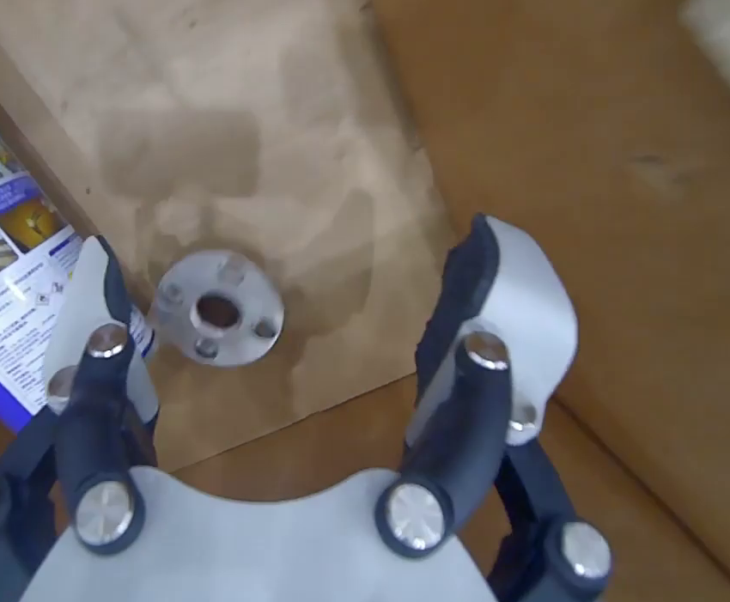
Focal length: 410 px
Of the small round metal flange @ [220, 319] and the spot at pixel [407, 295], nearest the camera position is the small round metal flange @ [220, 319].
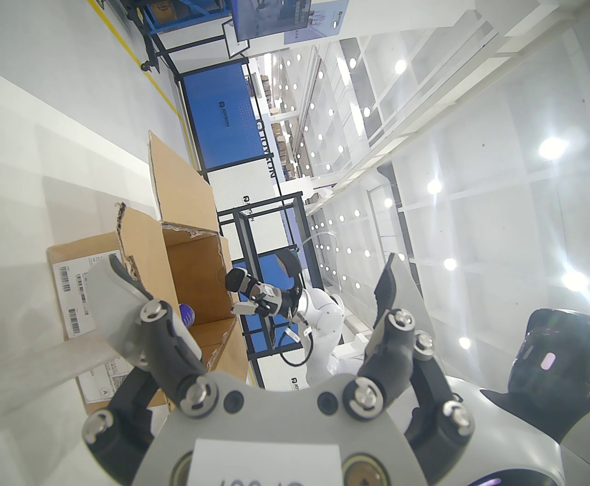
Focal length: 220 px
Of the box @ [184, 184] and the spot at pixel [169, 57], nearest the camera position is the box @ [184, 184].
